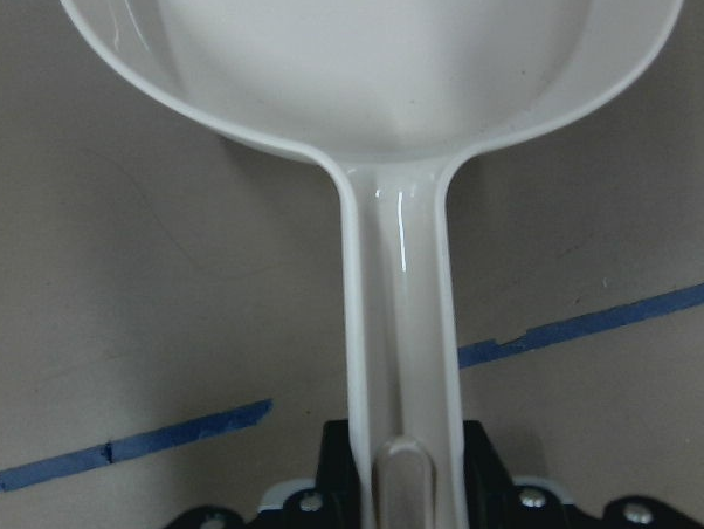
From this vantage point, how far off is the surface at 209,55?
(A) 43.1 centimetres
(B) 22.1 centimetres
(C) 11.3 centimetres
B
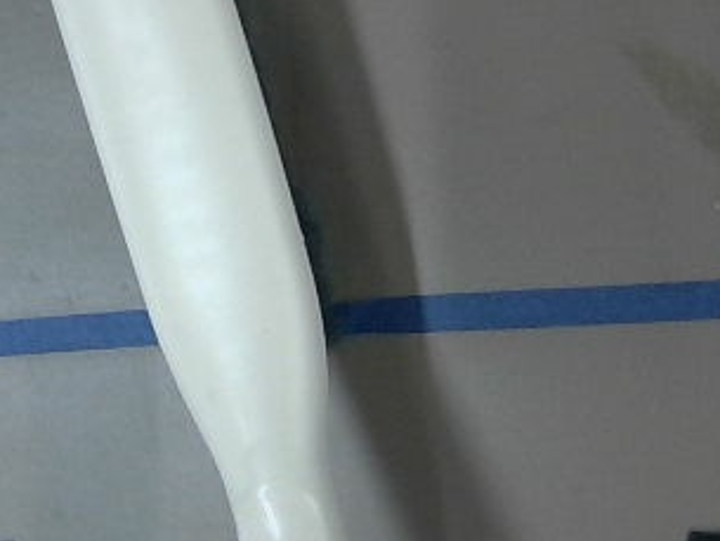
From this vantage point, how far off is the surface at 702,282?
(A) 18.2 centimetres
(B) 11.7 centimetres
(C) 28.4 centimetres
C
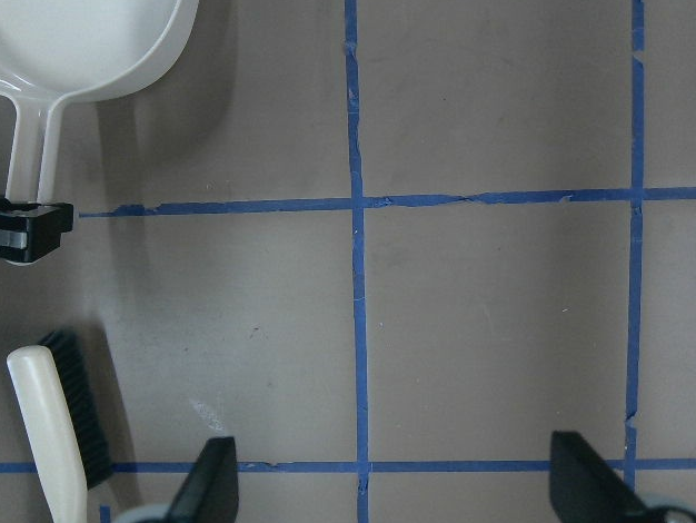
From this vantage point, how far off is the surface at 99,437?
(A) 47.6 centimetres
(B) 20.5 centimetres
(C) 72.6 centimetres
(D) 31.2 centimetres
A
